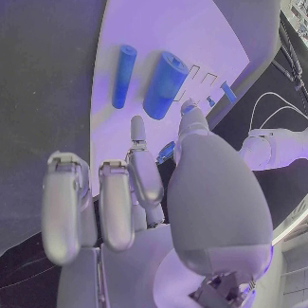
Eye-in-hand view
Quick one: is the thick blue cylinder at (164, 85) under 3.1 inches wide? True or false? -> True.
